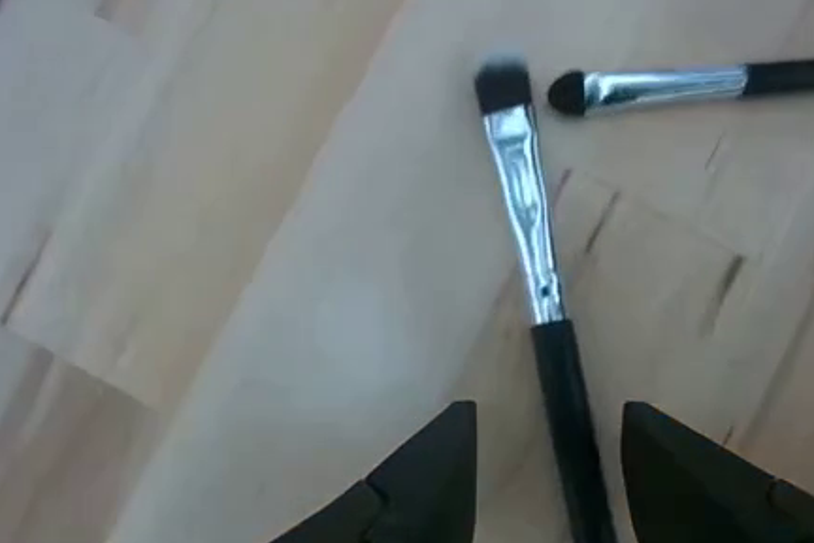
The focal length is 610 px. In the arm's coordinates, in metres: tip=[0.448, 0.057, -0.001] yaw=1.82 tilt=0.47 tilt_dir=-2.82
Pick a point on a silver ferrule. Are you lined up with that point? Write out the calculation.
Silver ferrule: pixel (513, 134)
Going straight down, the gripper lands at: (553, 432)
Offset right in the image: about -0.007 m
Offset up in the image: about 0.055 m
Image right, in the arm's axes = (cos(yaw), sin(yaw)) = (cos(1.82), sin(1.82)) = (-0.247, 0.969)
Image up, in the arm's axes = (-sin(yaw), cos(yaw)) = (-0.969, -0.247)
Move = offset right * image right + offset up * image up = -0.007 * (-0.247, 0.969) + 0.055 * (-0.969, -0.247) = (-0.052, -0.020) m
Target = tip + move = (0.448, 0.057) + (-0.052, -0.020) = (0.396, 0.037) m
Length of the move = sqrt((-0.052)^2 + (-0.020)^2) = 0.056 m
Lined up (within 0.02 m)? 0.056 >= 0.02, so no
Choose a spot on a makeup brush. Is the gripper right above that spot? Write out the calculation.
Makeup brush: pixel (504, 83)
Going straight down, the gripper lands at: (553, 432)
Offset right in the image: about -0.008 m
Offset up in the image: about 0.065 m
Image right, in the arm's axes = (cos(yaw), sin(yaw)) = (cos(1.82), sin(1.82)) = (-0.247, 0.969)
Image up, in the arm's axes = (-sin(yaw), cos(yaw)) = (-0.969, -0.247)
Move = offset right * image right + offset up * image up = -0.008 * (-0.247, 0.969) + 0.065 * (-0.969, -0.247) = (-0.061, -0.024) m
Target = tip + move = (0.448, 0.057) + (-0.061, -0.024) = (0.387, 0.033) m
Length of the move = sqrt((-0.061)^2 + (-0.024)^2) = 0.066 m
Lined up (within 0.02 m)? 0.066 >= 0.02, so no
